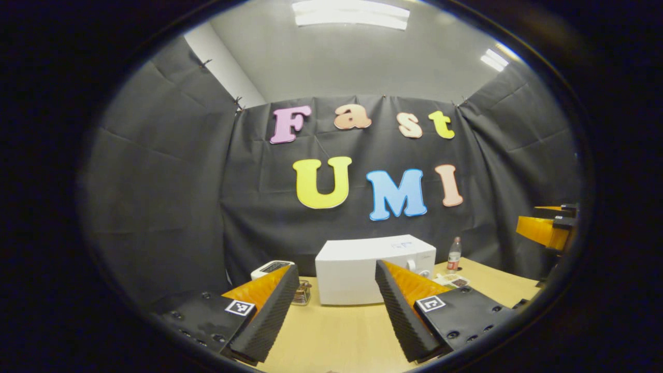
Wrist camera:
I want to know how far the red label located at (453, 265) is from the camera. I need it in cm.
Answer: 58.2 centimetres.
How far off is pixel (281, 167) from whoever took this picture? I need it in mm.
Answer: 1006 millimetres.
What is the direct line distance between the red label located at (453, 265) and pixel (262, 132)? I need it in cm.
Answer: 154.1 centimetres.
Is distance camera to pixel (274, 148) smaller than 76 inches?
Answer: Yes.
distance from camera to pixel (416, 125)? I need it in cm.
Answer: 106.3 centimetres.
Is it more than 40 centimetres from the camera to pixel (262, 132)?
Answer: Yes.
